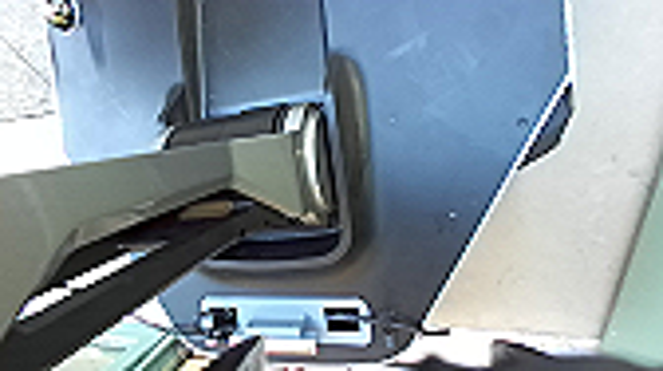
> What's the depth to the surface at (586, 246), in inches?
Around 24.6 inches.
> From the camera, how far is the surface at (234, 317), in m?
Around 0.477 metres.
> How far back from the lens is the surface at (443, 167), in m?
Around 0.367 metres.
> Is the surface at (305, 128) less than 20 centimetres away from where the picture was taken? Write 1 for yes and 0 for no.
0
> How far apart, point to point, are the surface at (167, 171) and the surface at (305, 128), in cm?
Around 16.5 centimetres.
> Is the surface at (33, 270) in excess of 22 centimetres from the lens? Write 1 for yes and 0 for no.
0
